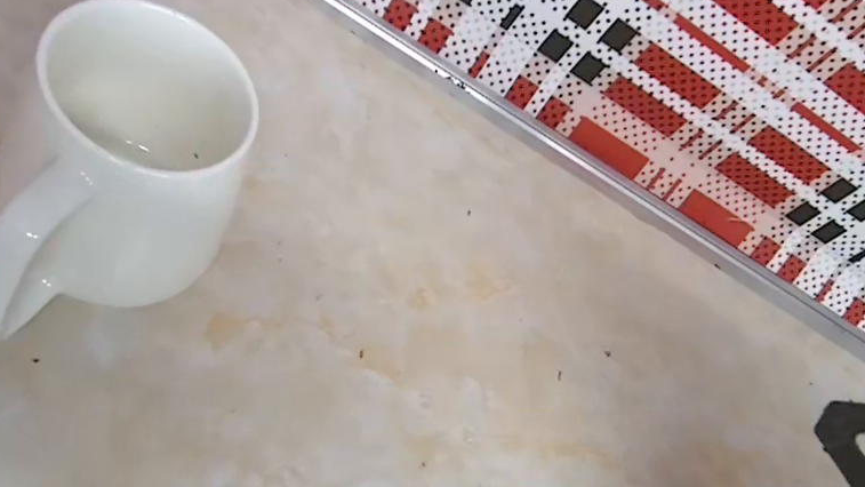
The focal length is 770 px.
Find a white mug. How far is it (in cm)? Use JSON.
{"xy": [91, 241], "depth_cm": 28.6}
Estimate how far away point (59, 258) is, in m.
0.293
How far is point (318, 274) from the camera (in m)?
0.395
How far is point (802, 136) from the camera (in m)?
0.588
